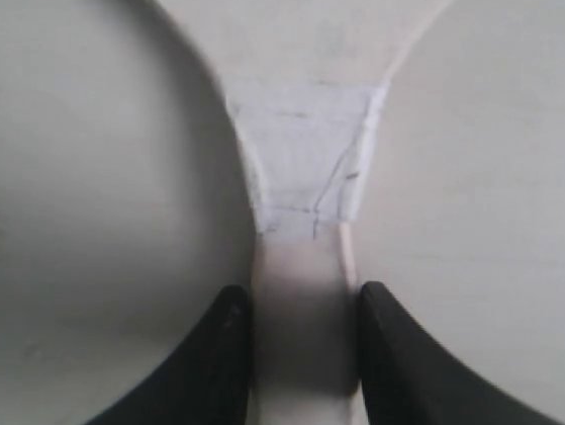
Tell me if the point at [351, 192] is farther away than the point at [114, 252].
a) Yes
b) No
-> b)
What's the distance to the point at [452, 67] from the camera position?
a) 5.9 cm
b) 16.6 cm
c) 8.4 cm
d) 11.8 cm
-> d)
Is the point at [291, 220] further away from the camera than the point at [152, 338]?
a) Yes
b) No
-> b)
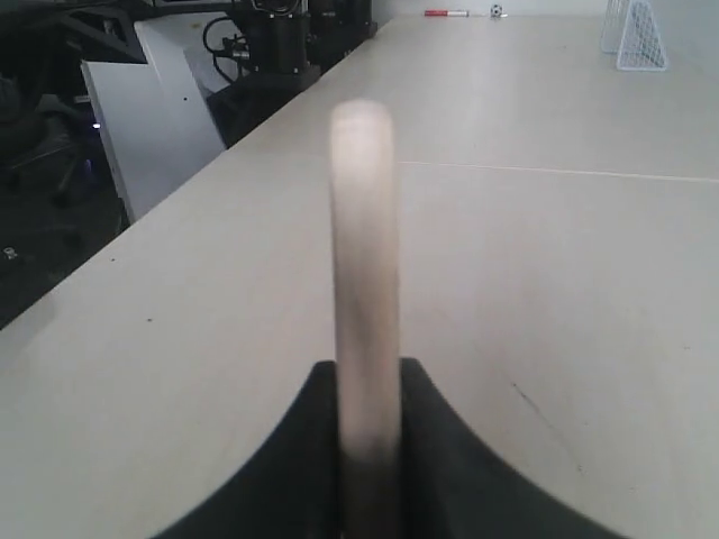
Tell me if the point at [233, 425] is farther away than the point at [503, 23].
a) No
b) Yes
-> a)
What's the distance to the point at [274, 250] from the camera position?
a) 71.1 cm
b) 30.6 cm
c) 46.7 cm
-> c)
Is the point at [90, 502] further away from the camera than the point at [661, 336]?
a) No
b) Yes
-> a)
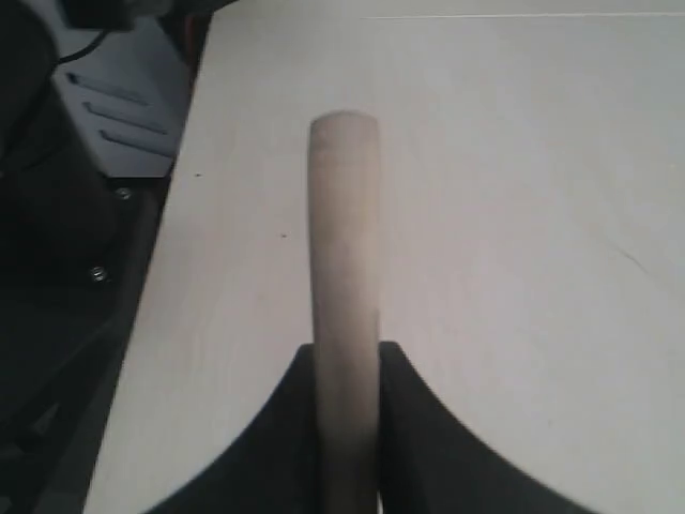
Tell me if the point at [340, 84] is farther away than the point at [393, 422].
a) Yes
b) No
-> a)
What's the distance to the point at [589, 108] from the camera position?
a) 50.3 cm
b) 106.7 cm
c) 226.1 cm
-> a)
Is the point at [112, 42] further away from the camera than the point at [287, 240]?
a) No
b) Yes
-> b)
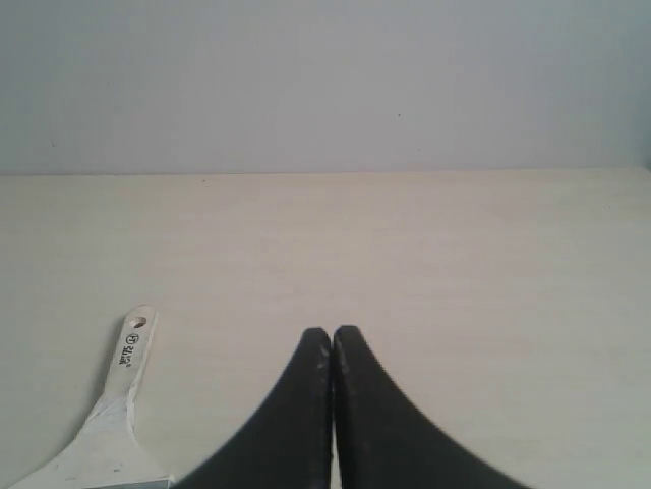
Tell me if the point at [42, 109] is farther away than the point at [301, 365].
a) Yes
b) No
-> a)
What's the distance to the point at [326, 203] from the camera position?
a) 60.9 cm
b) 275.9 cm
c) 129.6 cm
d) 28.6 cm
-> a)
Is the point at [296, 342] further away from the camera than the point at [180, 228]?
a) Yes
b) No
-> b)
